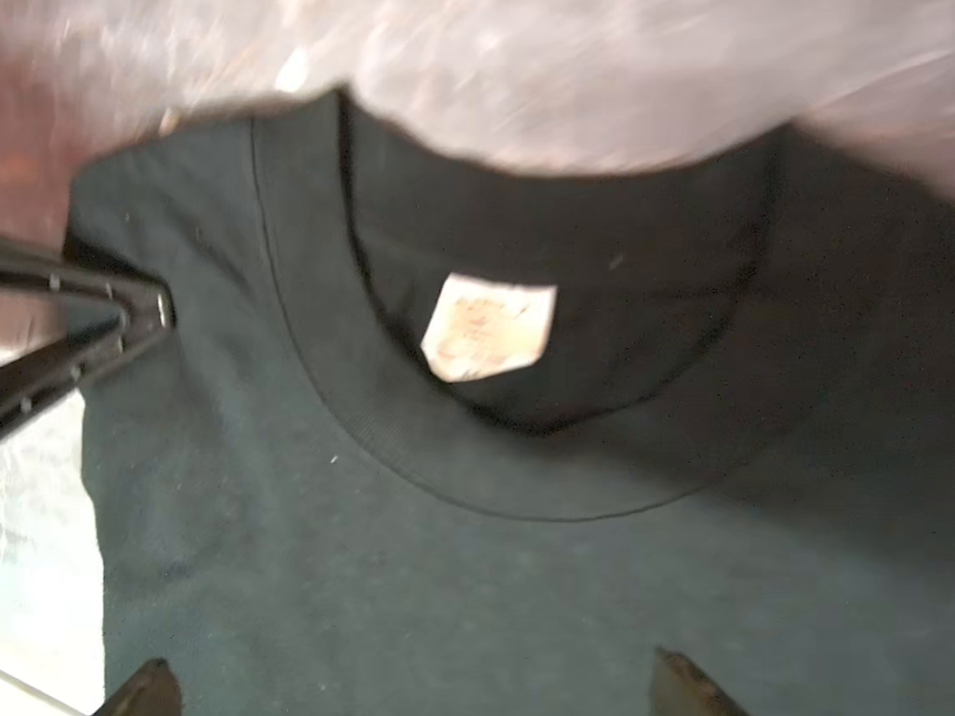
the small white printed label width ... 4 cm
